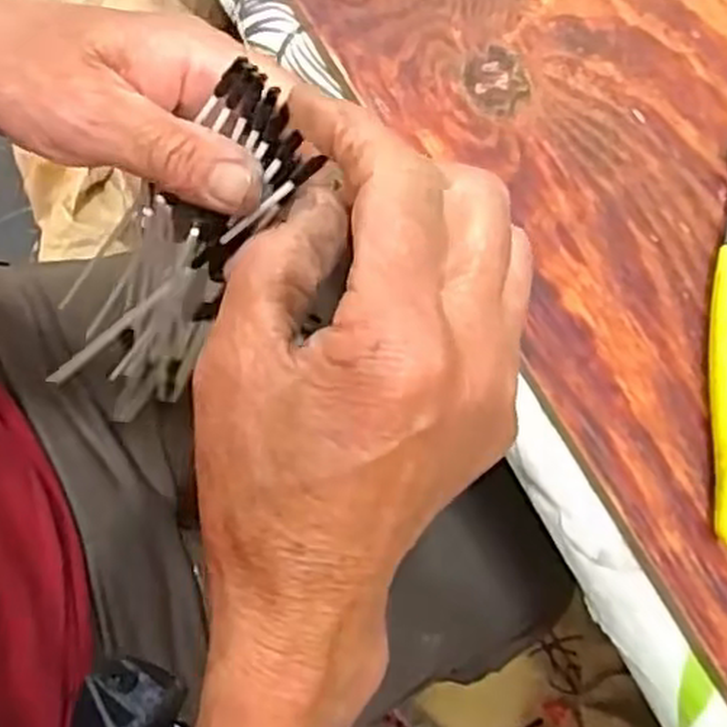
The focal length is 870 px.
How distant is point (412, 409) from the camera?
0.677ft

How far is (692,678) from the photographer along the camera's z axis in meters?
0.366

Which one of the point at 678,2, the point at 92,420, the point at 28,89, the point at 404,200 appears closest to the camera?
the point at 404,200

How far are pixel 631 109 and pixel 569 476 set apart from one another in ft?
0.531

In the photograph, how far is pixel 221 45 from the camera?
10.37 inches

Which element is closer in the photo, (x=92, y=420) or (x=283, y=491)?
(x=283, y=491)

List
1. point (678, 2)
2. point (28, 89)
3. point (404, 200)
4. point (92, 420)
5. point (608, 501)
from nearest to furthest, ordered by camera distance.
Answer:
point (404, 200) → point (28, 89) → point (608, 501) → point (678, 2) → point (92, 420)

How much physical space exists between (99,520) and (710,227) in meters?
0.348

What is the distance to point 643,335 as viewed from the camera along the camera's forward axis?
0.367 metres

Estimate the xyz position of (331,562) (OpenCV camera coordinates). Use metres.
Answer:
(-0.009, 0.048, 0.219)

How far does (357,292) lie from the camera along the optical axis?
206 millimetres

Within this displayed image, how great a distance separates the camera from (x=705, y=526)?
1.167 feet

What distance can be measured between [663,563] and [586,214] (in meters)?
0.143

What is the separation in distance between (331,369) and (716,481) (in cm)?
20.6

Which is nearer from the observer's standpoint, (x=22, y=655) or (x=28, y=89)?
(x=28, y=89)

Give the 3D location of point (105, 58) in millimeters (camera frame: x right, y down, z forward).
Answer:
(-82, -97, 260)

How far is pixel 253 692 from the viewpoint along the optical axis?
224 millimetres

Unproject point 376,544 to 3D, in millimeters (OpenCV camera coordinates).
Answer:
(2, 45, 224)

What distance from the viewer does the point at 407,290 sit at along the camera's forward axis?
204 millimetres

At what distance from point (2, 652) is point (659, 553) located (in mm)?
262

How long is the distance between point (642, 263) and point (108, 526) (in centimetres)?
31.6

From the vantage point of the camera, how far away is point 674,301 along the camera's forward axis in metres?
0.371

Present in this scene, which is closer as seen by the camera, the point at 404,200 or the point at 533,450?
the point at 404,200
